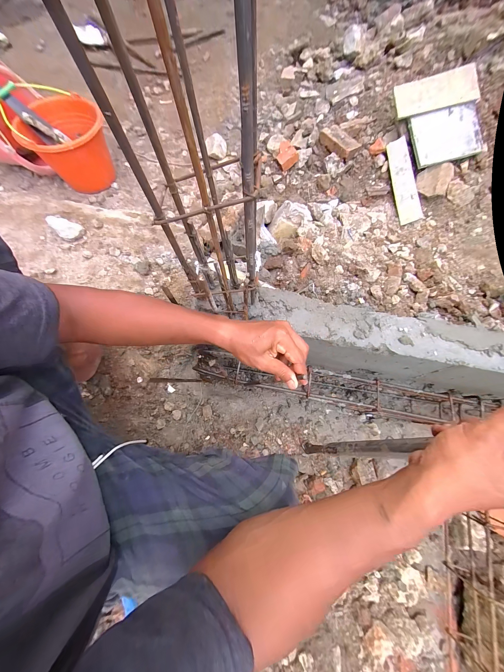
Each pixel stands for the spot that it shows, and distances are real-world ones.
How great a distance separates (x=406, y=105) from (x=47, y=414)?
128.0 centimetres

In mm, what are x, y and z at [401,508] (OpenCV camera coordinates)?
(138, 159, 214)

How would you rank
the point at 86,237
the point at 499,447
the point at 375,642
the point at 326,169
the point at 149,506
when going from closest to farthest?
the point at 499,447 < the point at 149,506 < the point at 375,642 < the point at 86,237 < the point at 326,169

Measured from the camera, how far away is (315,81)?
1.081m

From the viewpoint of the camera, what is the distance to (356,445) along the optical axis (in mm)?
394

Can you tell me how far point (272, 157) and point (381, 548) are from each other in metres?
1.221

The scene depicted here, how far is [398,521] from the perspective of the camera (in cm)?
21.1

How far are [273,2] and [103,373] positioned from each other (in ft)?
6.953

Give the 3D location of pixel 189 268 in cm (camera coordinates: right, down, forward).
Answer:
(-11.1, -12.0, 41.5)

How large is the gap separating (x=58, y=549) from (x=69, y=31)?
0.382 m

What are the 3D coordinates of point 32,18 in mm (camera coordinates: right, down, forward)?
(-1059, -1531, 1123)

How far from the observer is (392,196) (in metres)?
0.905

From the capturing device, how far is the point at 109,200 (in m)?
0.891

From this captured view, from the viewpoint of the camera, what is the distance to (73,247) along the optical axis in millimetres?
768

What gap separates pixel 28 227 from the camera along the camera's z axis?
2.496 ft

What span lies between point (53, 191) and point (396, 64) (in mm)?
1496

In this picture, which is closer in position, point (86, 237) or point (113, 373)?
point (113, 373)

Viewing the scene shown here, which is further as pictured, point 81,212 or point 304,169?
point 304,169

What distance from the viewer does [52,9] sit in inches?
5.62

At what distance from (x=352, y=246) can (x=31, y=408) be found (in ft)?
3.118

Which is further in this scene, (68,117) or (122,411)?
(68,117)

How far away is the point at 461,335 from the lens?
57.6 centimetres

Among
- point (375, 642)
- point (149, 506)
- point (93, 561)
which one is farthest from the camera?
point (375, 642)
